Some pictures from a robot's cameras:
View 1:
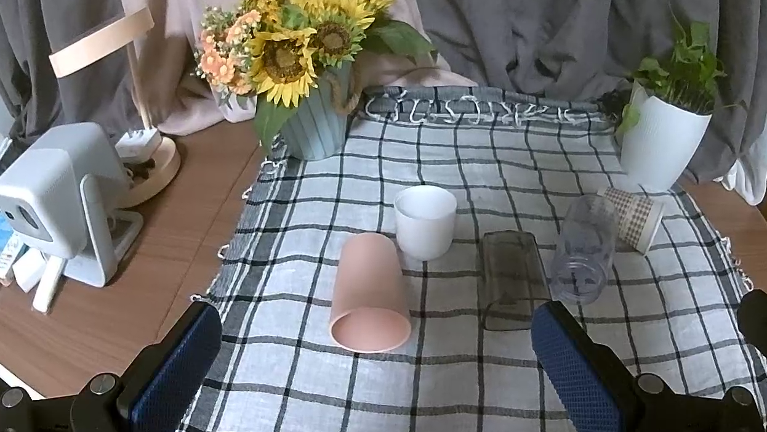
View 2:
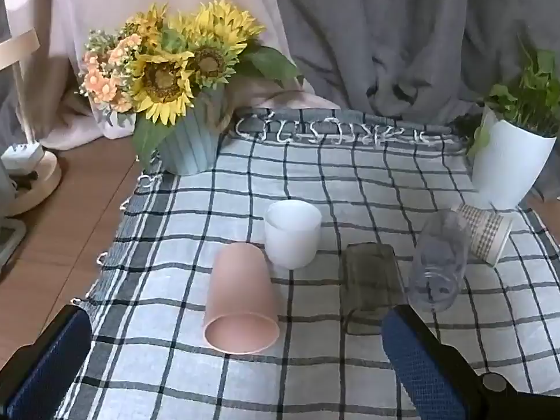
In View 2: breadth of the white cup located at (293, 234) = 2.5 inches.
